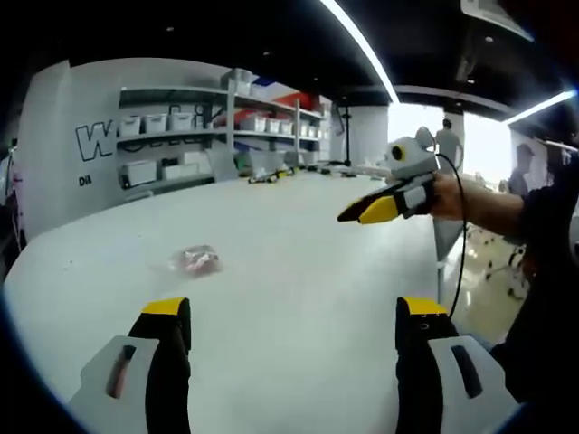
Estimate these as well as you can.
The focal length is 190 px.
Q: What's the distance from my viewpoint to the spot at pixel <288, 124>? A rough figure will do. Don't use digits.
A: Three hundred fifteen centimetres.
Q: How far is the spot at pixel <340, 93> away from the white table seen at <307, 244>? A rough figure will do. Don't use digits.
A: Five hundred forty-seven centimetres.
Q: From where the camera sits, does the spot at pixel <263, 220> lie nearer than the spot at pixel <313, 285>? Write 1 for yes and 0 for no.
A: 0
Q: What is the depth separation between the white table seen at <307, 244> and the spot at pixel <340, 93>, the farther of the two? A rough figure will do. Don't use digits.
A: Four hundred centimetres.
Q: I want to know how far the spot at pixel <278, 247> is from the camera. A rough figure will do. Don't use digits.
A: Thirty-seven centimetres.
Q: So how far away from us is the spot at pixel <349, 89> in this picture? A rough figure will do. Don't use digits.
A: Four hundred sixteen centimetres.
Q: camera to the spot at pixel <202, 168> distance pls
A rough figure will do. Don't use digits.
A: Two hundred twenty-nine centimetres.
